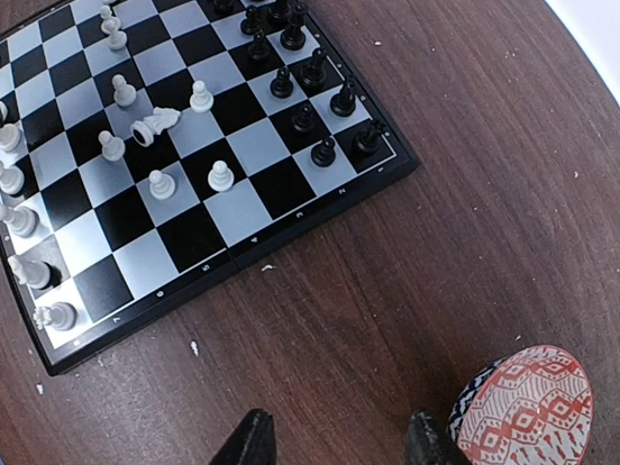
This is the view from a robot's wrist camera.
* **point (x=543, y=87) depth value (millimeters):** 319
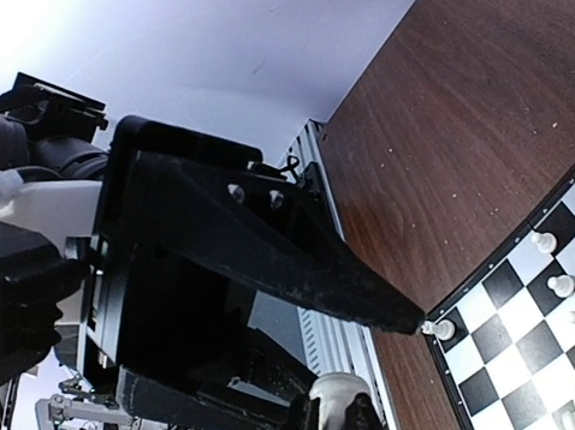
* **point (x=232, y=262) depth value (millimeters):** 103
